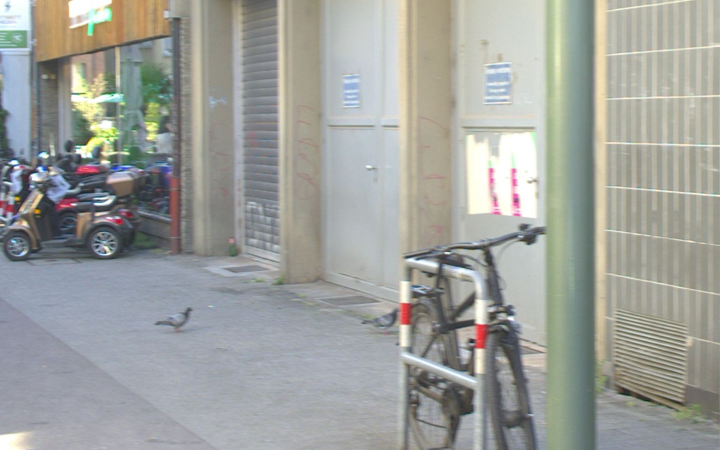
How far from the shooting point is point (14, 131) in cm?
3736

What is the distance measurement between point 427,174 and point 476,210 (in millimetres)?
464

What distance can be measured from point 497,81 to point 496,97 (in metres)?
0.13

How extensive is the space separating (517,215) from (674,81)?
3.40m

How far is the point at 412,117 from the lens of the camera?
15.0m

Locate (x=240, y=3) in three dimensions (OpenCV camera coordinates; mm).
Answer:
(-1361, -2516, 20348)

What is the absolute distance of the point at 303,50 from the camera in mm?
16944

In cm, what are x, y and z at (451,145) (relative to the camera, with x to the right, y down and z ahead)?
(70, -61, 1368)

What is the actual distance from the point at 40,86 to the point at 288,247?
19586 mm

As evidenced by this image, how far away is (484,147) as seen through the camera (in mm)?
13483

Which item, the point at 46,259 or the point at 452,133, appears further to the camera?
the point at 46,259

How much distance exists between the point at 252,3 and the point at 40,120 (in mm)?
18149

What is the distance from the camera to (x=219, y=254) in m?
20.5

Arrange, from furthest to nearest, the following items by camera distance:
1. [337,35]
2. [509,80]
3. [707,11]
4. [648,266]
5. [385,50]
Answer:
[337,35], [385,50], [509,80], [648,266], [707,11]

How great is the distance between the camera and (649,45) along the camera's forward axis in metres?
9.73

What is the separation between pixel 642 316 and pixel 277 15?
10.4m

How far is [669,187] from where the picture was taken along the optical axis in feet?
31.7

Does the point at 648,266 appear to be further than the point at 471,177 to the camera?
No

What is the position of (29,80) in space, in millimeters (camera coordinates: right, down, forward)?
(-6950, -3017, 37560)

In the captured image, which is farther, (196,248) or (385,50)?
(196,248)

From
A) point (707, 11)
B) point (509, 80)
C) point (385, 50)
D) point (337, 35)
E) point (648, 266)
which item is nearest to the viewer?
point (707, 11)

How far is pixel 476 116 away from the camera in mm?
13560

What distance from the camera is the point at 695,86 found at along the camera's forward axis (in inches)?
366
